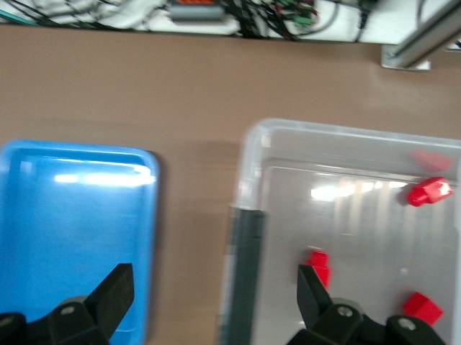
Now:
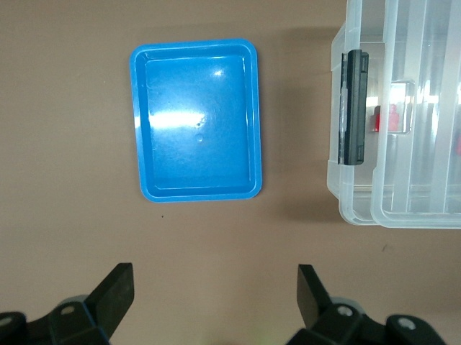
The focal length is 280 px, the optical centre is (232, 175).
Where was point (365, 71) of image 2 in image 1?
[259, 236]
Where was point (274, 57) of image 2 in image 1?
[184, 173]
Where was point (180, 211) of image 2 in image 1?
out of view
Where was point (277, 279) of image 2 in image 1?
out of view
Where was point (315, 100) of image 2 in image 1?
[229, 231]
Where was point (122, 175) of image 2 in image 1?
out of view
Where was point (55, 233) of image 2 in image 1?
out of view
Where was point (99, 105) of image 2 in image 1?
out of view
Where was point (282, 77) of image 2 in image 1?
[191, 198]
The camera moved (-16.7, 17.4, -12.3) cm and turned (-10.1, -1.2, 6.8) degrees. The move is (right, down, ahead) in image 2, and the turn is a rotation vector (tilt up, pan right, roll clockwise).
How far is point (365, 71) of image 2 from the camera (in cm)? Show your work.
Same point in image 1: (259, 236)
Lens distortion: small
With the camera's turn undone = (259, 236) rotated by (10.1, 1.2, -6.8) degrees = (268, 182)
Shift in y = 182 - 71 = 111 px
Pixels from centre = 182 - 175 = 7 px
Depth = (focal length * move down - pixels from centre * move ahead) / shift = (280 * 17.4 - 7 * (-12.3)) / 111 = (4872 - (-86.1)) / 111 = 4958.1 / 111 = 44.7 cm
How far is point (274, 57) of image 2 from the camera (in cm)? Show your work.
Same point in image 1: (184, 173)
Lens distortion: small
With the camera's turn undone = (184, 173) rotated by (10.1, 1.2, -6.8) degrees = (186, 129)
Shift in x = 186 - 274 = -88 px
Pixels from centre = 186 - 232 = -46 px
Depth = (focal length * move right - pixels from centre * move ahead) / shift = (280 * (-16.7) - (-46) * (-12.3)) / (-88) = (-4676 - 565.8) / (-88) = -5241.8 / (-88) = 59.6 cm
